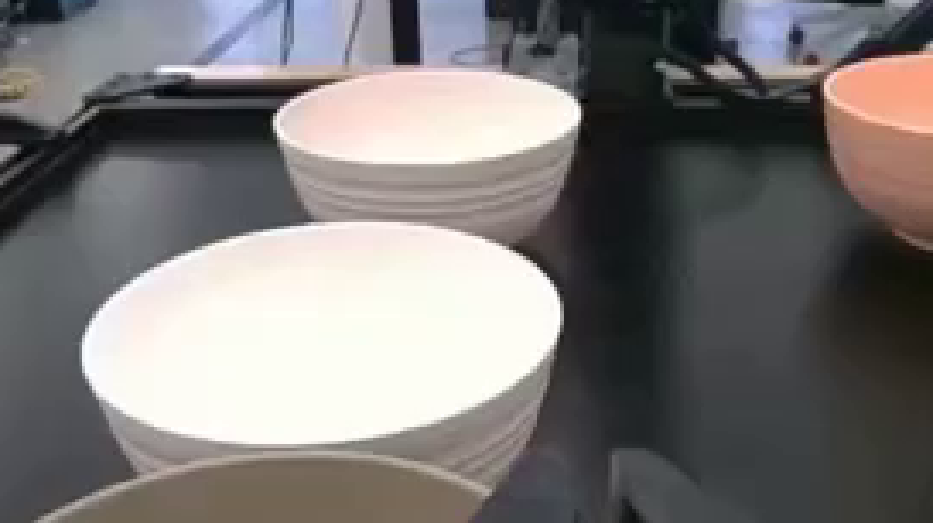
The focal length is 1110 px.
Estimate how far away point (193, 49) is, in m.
4.483
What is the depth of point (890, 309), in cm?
51.8
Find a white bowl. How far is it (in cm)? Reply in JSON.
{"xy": [333, 336], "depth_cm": 41.4}
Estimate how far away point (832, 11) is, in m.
1.111
